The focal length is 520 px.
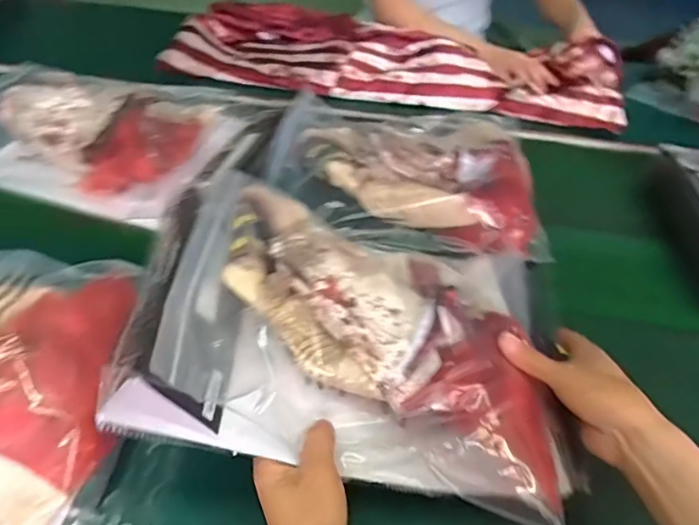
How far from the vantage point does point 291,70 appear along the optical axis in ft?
3.07

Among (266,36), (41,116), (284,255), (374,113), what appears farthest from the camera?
(266,36)

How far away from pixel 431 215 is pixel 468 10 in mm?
731

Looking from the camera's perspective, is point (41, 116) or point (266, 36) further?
point (266, 36)

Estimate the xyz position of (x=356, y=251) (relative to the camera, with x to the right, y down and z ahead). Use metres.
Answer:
(0.007, -0.010, 0.506)

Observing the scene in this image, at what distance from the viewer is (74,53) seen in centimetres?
121.8

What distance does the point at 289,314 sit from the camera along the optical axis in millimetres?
447

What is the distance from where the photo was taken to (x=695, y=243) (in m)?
0.69

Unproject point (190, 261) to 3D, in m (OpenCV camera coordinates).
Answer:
(-0.135, -0.001, 0.440)

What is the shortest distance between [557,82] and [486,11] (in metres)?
0.33

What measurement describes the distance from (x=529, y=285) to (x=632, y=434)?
0.663 ft

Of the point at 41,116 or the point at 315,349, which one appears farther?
the point at 41,116

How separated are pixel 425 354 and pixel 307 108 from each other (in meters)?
0.50

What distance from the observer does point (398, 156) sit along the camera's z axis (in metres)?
0.72

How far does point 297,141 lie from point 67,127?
32.1cm

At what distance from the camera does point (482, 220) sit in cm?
66.3

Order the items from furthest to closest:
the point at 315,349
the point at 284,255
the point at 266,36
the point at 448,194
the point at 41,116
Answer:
1. the point at 266,36
2. the point at 41,116
3. the point at 448,194
4. the point at 284,255
5. the point at 315,349

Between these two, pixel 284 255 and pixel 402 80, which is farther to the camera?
pixel 402 80

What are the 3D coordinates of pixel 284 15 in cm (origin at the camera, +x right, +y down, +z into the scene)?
(-12.6, -47.6, 102.1)

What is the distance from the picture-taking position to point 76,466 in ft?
1.35

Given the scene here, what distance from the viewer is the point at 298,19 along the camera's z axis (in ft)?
3.29

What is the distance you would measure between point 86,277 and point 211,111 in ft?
1.36

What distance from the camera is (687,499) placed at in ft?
1.21
